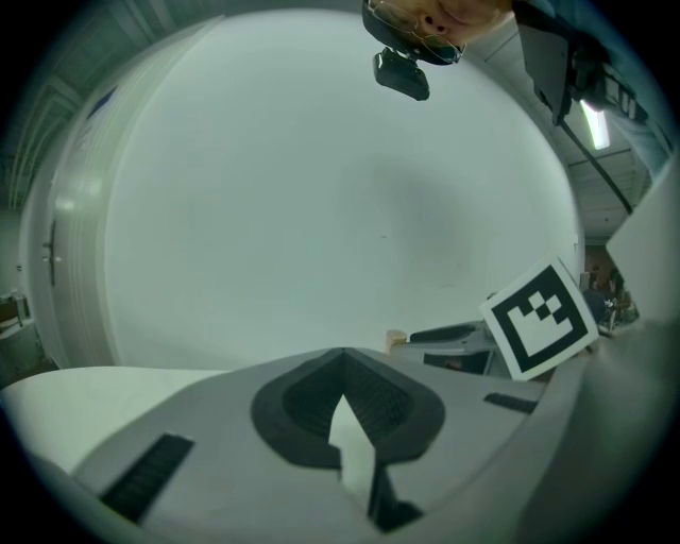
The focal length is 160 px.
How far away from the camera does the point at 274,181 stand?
226mm

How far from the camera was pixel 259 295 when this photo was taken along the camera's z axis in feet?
0.773

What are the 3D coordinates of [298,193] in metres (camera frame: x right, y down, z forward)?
(-0.068, -0.122, 0.236)

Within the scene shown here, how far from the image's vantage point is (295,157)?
22.9 cm

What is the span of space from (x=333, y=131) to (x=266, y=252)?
0.246 metres

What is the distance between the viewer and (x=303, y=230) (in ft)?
0.797

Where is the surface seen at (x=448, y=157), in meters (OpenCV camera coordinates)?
(0.251, -0.263, 0.285)

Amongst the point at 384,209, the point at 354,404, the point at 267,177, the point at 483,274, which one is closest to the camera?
the point at 354,404

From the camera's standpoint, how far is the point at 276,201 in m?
0.230

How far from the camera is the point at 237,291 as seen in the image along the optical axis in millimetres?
227

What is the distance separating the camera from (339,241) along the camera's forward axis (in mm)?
257

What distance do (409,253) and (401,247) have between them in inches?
0.87

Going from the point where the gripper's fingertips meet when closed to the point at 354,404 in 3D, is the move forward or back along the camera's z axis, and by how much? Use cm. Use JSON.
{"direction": "back", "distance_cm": 2.5}

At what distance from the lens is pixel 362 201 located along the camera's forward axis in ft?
0.845

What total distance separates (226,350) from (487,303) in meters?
0.348

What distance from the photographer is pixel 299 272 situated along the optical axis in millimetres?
247

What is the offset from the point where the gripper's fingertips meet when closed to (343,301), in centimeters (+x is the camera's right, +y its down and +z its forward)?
(-0.3, -0.1, 15.8)

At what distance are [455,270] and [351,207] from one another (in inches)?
10.39

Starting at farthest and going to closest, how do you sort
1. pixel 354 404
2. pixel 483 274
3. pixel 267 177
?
1. pixel 483 274
2. pixel 267 177
3. pixel 354 404

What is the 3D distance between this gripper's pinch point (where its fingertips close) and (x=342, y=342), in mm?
183

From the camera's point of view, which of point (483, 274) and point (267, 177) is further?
point (483, 274)

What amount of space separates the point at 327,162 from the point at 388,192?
11.8cm

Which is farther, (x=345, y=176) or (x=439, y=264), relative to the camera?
(x=439, y=264)

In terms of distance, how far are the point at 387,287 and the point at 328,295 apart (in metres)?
0.107

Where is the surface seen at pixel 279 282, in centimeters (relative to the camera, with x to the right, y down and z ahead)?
(-9.5, 1.8, 24.2)

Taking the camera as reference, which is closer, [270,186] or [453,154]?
[270,186]

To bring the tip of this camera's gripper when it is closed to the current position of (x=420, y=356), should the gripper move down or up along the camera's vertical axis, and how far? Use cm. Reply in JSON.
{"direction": "down", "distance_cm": 4.2}
